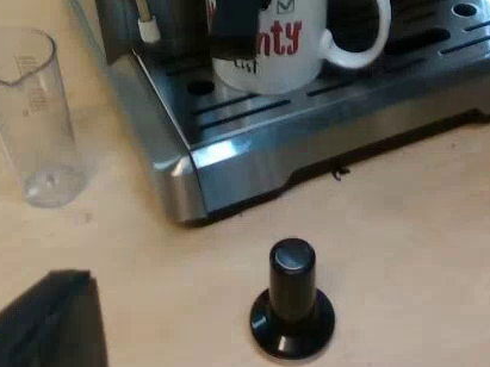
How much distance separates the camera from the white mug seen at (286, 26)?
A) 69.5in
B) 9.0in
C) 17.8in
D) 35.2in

C) 17.8in

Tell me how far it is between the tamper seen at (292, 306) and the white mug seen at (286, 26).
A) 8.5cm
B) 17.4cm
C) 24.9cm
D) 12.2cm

B) 17.4cm

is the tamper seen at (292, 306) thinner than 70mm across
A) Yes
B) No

A) Yes

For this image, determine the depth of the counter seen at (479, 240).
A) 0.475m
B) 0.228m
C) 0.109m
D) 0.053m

A) 0.475m

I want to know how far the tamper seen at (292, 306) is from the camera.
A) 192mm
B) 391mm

B) 391mm

